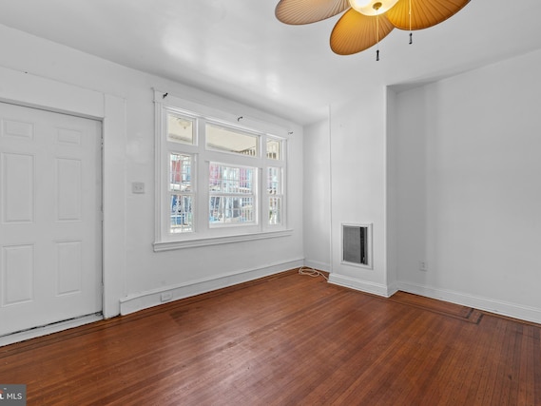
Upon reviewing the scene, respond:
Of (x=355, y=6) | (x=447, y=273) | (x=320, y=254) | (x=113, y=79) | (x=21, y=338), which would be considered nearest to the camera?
(x=355, y=6)

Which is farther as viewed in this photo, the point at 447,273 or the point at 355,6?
the point at 447,273

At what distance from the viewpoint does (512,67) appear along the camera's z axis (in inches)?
117

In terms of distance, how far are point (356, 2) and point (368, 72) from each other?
6.91ft

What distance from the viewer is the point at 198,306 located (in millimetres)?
3163

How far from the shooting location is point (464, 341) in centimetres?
243

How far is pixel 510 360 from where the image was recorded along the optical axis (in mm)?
2147

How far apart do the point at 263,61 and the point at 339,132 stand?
1757mm

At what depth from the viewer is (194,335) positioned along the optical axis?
2.49m

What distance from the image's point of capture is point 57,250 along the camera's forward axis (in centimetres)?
257

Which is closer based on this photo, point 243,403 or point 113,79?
point 243,403

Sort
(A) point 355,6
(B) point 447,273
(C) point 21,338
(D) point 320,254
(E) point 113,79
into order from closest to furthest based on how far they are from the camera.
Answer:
(A) point 355,6
(C) point 21,338
(E) point 113,79
(B) point 447,273
(D) point 320,254

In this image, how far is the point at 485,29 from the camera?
7.92ft

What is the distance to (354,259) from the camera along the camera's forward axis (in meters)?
3.95

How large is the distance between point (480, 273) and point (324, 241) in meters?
2.24

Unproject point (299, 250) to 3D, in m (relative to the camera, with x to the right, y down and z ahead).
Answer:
(0.54, 0.90, 5.11)

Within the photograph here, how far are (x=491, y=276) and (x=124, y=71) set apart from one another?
4.73 metres

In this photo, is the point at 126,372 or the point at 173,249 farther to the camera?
the point at 173,249

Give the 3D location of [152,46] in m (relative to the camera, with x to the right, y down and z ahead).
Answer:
(-1.14, -1.52, 2.57)

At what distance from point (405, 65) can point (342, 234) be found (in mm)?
2317

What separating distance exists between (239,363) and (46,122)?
110 inches

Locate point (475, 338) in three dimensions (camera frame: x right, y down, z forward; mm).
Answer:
(1877, 1236, 2501)

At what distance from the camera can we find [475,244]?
127 inches
